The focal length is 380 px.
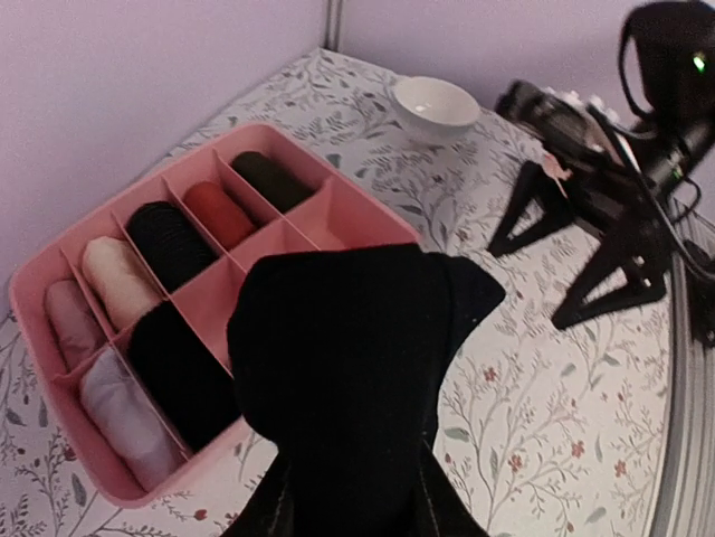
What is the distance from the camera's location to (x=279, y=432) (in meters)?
0.07

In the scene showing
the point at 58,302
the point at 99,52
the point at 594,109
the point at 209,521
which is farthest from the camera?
the point at 99,52

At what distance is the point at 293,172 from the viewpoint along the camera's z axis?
380 millimetres

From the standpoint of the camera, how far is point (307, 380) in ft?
0.24

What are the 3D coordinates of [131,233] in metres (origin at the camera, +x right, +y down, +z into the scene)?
(-0.205, -0.027, 0.308)

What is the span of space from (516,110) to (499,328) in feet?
0.80

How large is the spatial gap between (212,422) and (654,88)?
0.37 metres

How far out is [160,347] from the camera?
0.25m

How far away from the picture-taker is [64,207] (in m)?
0.34

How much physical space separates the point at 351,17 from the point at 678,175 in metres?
0.65

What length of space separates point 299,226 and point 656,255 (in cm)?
29.2

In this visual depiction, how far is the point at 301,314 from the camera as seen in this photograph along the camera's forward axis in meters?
0.08

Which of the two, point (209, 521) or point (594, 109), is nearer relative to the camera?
point (594, 109)

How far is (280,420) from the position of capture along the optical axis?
0.07 metres

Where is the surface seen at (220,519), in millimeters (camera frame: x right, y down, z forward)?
(-105, 202, 241)

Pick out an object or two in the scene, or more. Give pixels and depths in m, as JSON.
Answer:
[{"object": "white bowl", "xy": [435, 106], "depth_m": 0.503}]

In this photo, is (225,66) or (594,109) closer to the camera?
(594,109)

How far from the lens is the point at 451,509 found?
2.38 inches
